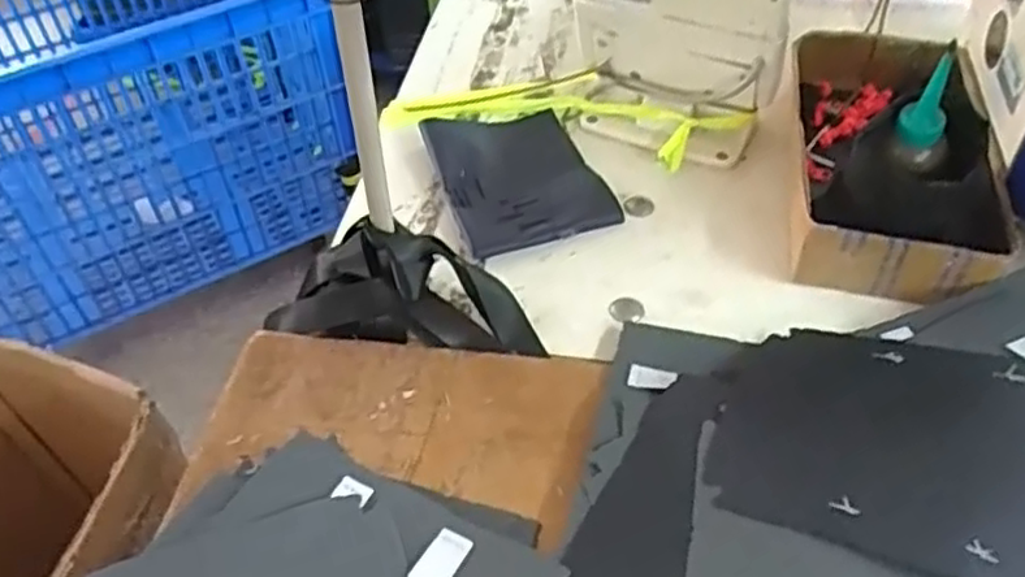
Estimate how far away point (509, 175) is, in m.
0.709
